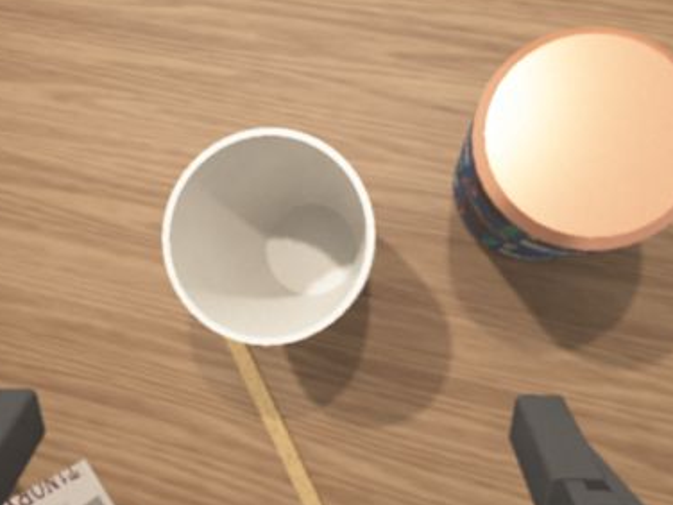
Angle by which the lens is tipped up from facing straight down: 8°
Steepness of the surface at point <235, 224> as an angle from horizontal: 80°
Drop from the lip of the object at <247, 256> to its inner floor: 9.7 cm
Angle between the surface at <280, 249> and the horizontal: 0°
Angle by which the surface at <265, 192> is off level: 79°
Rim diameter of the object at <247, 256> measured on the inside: 7.3 cm
